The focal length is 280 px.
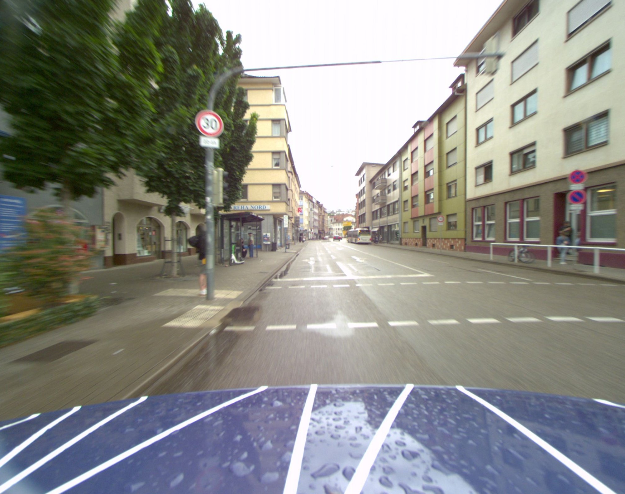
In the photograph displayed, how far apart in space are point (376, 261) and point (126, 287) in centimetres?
1245

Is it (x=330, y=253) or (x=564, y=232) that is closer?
(x=564, y=232)

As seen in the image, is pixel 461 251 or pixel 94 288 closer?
pixel 94 288

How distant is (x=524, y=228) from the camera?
56.8 ft

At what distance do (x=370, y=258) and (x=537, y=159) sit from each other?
38.5 ft

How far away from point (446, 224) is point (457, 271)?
55.7 feet

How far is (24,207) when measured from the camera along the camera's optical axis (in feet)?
29.4

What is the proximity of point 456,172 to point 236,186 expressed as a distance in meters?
20.6

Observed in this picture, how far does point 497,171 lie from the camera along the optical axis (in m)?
19.6

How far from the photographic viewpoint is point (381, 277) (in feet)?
36.1

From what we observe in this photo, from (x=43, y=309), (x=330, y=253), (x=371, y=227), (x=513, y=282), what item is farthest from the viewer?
(x=371, y=227)

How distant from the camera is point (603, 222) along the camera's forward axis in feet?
41.3

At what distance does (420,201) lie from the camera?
33611 millimetres

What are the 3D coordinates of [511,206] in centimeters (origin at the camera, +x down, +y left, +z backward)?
(-272, -1327, -1872)

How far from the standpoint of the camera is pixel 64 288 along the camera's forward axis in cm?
461

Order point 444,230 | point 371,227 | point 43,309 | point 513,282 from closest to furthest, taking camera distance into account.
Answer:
point 43,309, point 513,282, point 444,230, point 371,227

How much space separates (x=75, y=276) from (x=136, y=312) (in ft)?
5.14

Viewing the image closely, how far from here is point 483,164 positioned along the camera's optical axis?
2142 cm

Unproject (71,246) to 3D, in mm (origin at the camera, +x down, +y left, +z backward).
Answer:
(-8, 4099, -4881)

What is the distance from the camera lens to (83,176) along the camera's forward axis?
5368mm

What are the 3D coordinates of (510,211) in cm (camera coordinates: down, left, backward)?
(-238, -1324, -1872)

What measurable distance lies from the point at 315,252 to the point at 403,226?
749 inches
